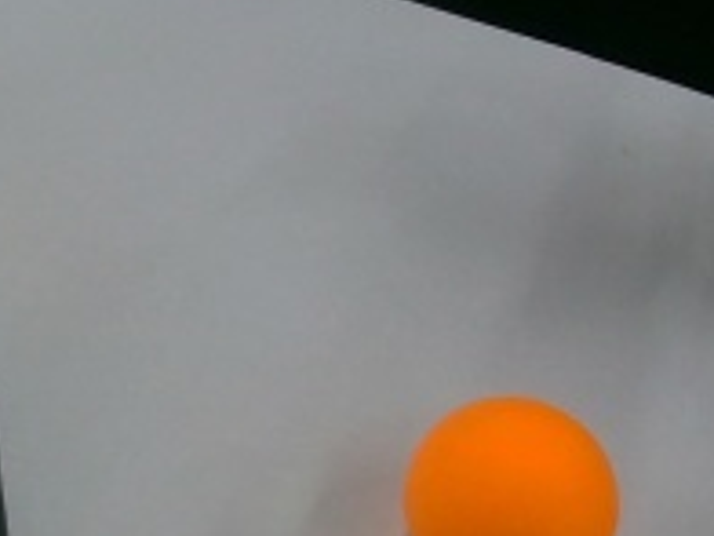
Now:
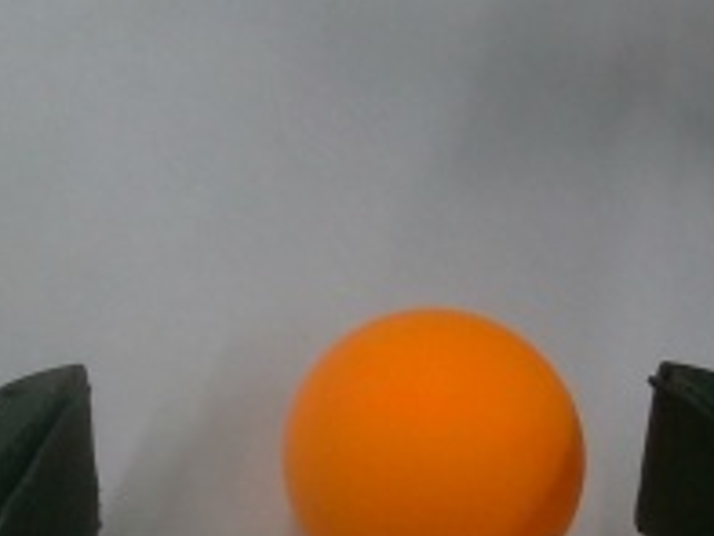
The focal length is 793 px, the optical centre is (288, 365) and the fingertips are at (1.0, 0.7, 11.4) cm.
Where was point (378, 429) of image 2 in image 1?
[477, 469]
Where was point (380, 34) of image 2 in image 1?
[467, 211]
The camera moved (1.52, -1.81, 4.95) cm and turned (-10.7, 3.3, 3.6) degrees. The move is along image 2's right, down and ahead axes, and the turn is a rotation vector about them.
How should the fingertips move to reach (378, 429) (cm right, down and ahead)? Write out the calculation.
Match in image 1: (477, 469)
Lens distortion: small
Corrected for the turn = (477, 469) rotated by (10.7, -3.3, -3.6) degrees = (430, 310)
Parallax in y = 310 − 429 = -119 px
Pixels from centre = 310 − 365 = -55 px
Depth = (focal length × move down − pixels from centre × move ahead) ÷ parallax = (793 × (-1.81) − (-55) × 4.95) ÷ (-119) = (-1435.33 − (-272.25)) ÷ (-119) = -1163.08 ÷ (-119) = 9.8 cm
Right of the camera = (x − centre x) × depth ÷ focal length = (378 − 288) × 9.8 ÷ 793 = 1.1 cm
Down from the camera = (y − centre y) × depth ÷ focal length = (429 − 365) × 9.8 ÷ 793 = 0.8 cm
Offset = (right, down, depth) − fingertips = (1.1, 0.8, 9.8) − (1.0, 0.7, 11.4) = (0.1, 0.1, -1.6) cm
Is that point where the fingertips would close? yes
